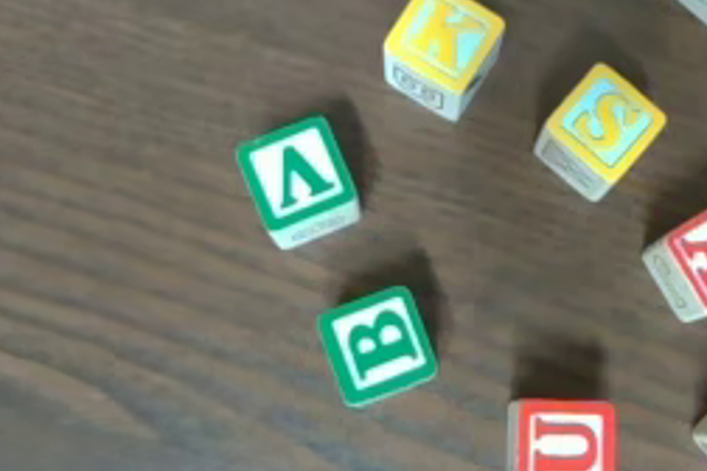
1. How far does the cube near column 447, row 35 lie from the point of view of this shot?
294 mm from the camera.
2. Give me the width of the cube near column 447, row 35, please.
roughly 32 mm
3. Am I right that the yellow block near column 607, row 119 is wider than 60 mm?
no
